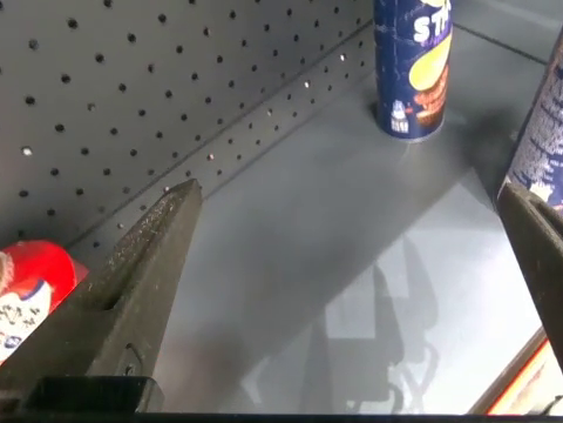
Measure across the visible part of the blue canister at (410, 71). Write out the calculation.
True size: about 5.8 cm
Edge pixels: (377, 71), (447, 71)
Size in pixels = 447 - 377 = 70 px
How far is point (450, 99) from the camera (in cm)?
40.4
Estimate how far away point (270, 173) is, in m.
0.386
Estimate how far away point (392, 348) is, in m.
0.287
